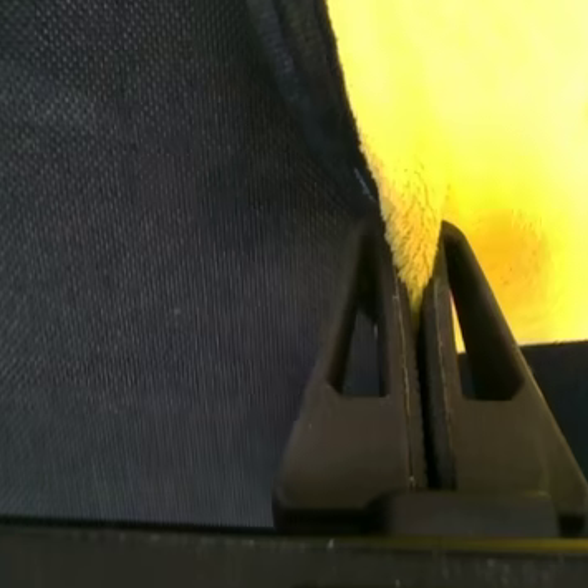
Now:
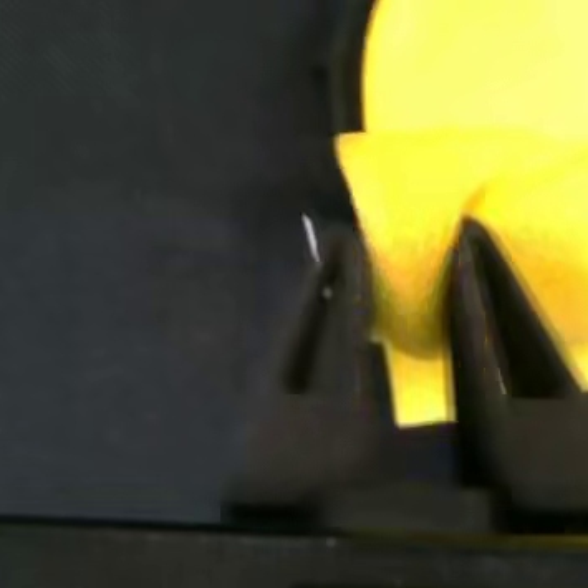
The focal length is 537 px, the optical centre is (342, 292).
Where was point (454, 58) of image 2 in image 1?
out of view
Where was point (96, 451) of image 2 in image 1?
out of view
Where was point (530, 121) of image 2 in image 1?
out of view
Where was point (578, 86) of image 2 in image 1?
out of view
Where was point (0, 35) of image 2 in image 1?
out of view
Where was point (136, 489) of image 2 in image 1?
out of view
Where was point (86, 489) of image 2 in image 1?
out of view
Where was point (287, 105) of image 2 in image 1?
out of view
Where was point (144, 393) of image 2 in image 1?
out of view
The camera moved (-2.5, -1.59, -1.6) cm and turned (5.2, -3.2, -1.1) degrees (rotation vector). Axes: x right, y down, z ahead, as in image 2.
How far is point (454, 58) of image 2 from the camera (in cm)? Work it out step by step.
Match in image 1: out of view, so can't triangulate
Depth by eye ≈ 15.8 cm
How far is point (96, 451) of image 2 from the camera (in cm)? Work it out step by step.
Match in image 1: out of view, so can't triangulate
Depth by eye ≈ 16.6 cm
